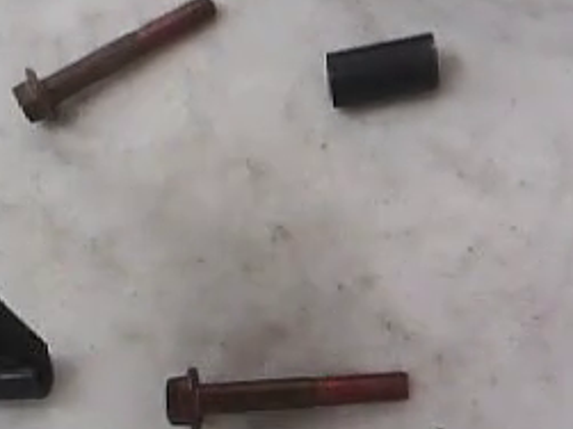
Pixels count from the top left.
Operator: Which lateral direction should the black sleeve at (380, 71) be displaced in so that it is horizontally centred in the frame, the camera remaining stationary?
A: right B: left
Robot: B
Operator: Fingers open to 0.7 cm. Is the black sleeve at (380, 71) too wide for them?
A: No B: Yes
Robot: B
